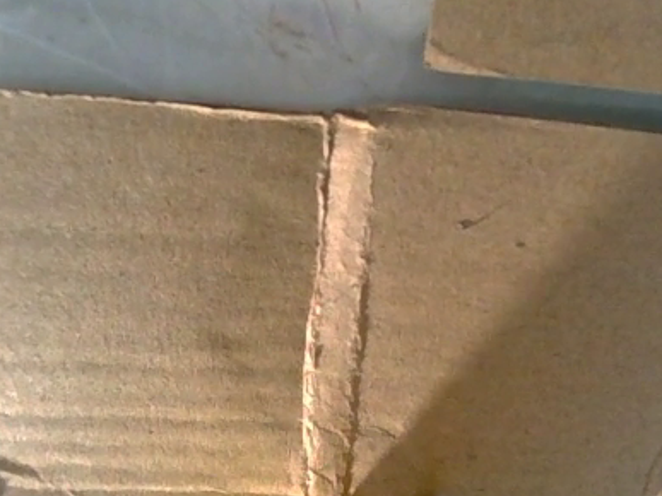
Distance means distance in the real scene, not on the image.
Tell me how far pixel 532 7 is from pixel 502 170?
1.6 cm

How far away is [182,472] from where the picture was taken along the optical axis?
86mm

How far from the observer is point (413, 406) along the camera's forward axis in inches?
3.19

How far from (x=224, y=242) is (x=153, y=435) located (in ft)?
0.094

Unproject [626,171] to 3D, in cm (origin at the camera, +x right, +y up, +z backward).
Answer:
(3.0, 0.8, -6.7)

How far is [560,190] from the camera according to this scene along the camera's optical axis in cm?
6.8

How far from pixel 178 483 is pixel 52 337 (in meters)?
0.025

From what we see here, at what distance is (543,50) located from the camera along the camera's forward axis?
2.46 inches

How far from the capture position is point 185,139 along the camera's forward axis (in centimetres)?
6.7

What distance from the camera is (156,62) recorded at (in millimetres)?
64

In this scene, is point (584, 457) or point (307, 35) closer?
point (307, 35)

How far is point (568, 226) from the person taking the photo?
0.070 metres

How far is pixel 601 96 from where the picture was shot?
0.065 m

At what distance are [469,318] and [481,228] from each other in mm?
11

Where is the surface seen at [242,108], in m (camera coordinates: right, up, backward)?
(-0.008, 0.013, -0.066)

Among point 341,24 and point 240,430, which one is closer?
point 341,24

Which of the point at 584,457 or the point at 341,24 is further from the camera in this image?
the point at 584,457

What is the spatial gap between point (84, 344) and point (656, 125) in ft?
0.217

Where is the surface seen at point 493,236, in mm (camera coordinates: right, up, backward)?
(17, 1, -71)

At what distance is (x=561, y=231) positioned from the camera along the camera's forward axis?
7.1 cm
